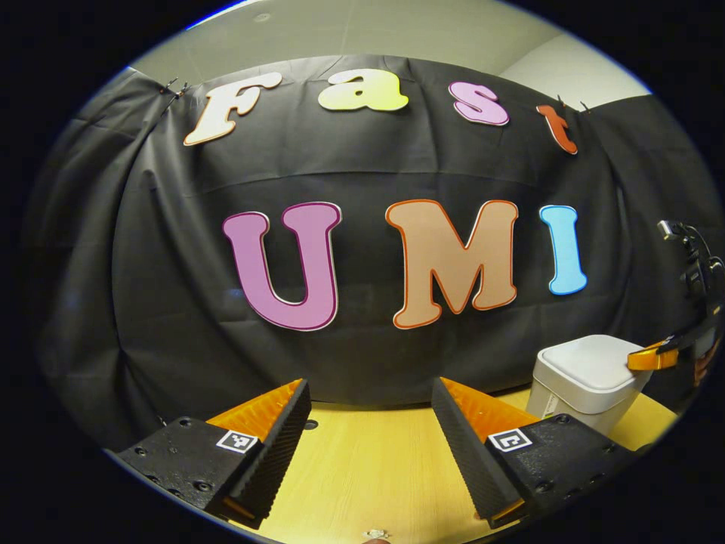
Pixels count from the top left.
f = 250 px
**Quick one: depth of the spot at (430, 113)? In inches, please.**
17.9

**If I'm looking through this camera, how far away is the spot at (354, 406)? In inches, please.**
23.5

**Quick one: depth of the spot at (316, 215)? In inches, please.**
18.5

**So how far away from us is the spot at (306, 171) in this picture? In inches, please.**
19.4

**Depth reading at the spot at (346, 117)? In inches, please.**
18.5

**Quick check: how far is the spot at (346, 117) from the spot at (336, 180)? In inches, please.**
7.9

